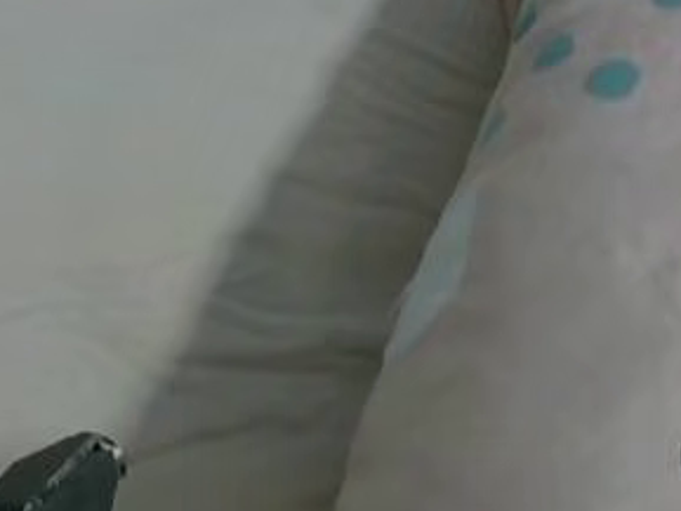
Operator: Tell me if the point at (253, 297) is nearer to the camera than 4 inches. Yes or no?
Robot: No.
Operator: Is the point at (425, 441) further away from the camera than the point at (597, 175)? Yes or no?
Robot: No.
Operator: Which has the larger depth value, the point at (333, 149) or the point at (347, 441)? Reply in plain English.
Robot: Of the two, the point at (333, 149) and the point at (347, 441), the farther is the point at (333, 149).
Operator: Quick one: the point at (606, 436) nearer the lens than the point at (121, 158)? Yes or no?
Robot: Yes.
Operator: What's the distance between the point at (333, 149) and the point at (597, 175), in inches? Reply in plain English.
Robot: The point at (333, 149) and the point at (597, 175) are 3.4 inches apart.
